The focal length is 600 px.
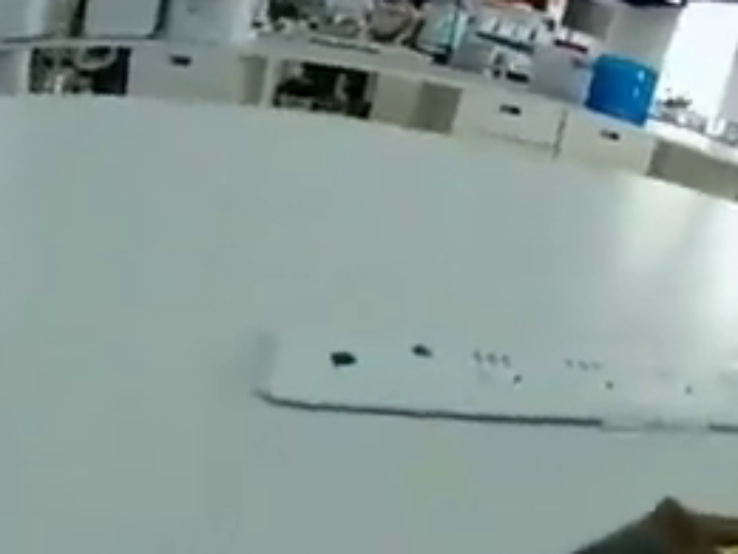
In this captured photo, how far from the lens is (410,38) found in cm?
527.7

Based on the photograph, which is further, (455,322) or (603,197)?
(603,197)

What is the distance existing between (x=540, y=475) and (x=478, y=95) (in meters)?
2.018

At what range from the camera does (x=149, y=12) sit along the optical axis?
1.882m

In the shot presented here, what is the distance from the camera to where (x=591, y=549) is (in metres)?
0.146

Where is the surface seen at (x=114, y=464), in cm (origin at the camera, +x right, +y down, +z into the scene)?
(-7.7, 5.1, 16.0)

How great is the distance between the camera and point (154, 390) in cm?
19.5

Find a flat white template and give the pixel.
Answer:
(532, 379)

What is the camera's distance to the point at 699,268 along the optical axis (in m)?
0.431

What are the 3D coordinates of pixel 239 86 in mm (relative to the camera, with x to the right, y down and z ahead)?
(-472, -670, 2019)

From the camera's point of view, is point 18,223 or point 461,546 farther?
point 18,223

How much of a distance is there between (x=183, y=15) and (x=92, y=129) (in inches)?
63.33

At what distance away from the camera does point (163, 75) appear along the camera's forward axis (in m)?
1.953

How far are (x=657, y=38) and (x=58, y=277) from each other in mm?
6736

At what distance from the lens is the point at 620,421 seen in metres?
0.211

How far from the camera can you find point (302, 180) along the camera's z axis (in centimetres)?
45.7

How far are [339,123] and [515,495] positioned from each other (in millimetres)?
609

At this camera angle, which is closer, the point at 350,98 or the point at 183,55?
the point at 183,55
